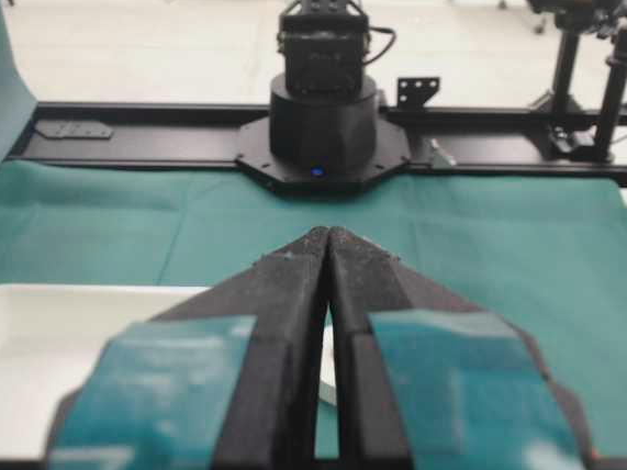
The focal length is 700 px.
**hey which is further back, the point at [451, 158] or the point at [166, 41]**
the point at [166, 41]

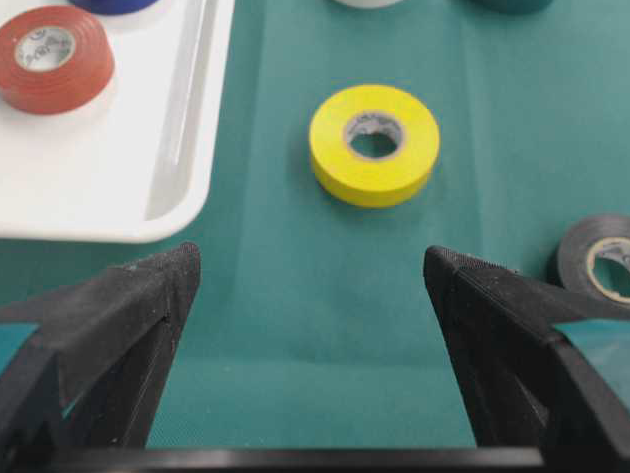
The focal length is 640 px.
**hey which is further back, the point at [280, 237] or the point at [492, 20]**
the point at [492, 20]

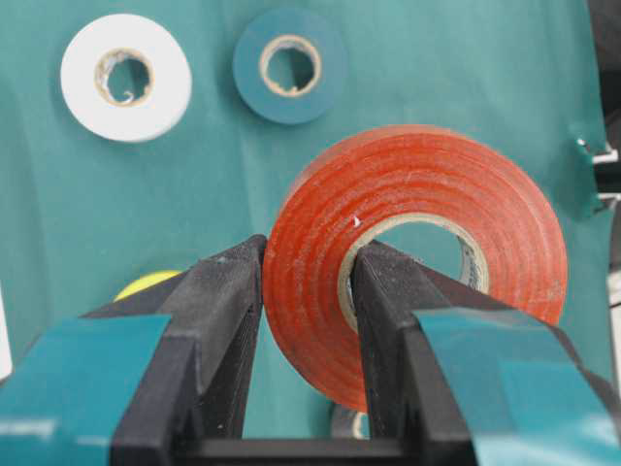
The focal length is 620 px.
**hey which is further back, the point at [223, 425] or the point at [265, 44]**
the point at [265, 44]

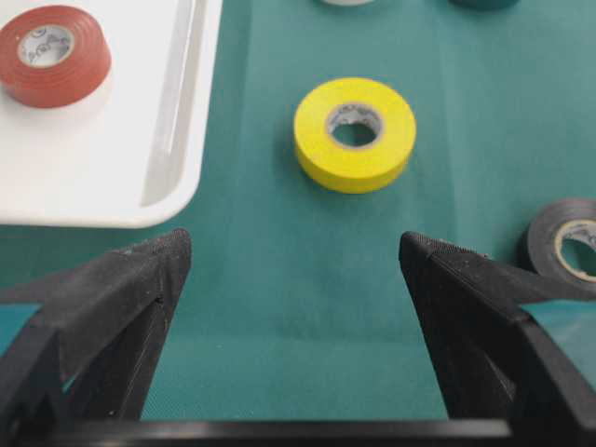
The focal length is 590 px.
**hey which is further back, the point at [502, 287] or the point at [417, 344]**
the point at [417, 344]

